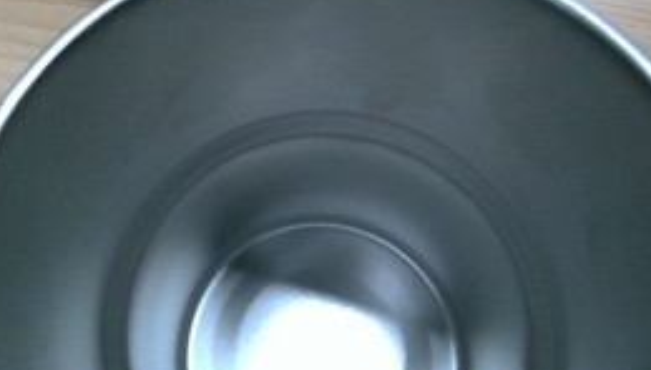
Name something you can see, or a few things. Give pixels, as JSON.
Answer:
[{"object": "cup", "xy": [350, 210]}]

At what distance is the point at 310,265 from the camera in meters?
0.11

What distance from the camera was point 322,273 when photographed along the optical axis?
112 millimetres

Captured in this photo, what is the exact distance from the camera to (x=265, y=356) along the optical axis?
10.9 centimetres

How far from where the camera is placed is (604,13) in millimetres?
177

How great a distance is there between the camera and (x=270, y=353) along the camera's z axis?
4.29 inches

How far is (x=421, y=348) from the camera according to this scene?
10.7 centimetres

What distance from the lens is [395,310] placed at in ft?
0.36

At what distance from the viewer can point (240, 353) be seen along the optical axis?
109 mm

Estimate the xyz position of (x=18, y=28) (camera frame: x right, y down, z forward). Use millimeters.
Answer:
(-105, -53, 174)

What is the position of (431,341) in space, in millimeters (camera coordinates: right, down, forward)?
(19, 29, 107)
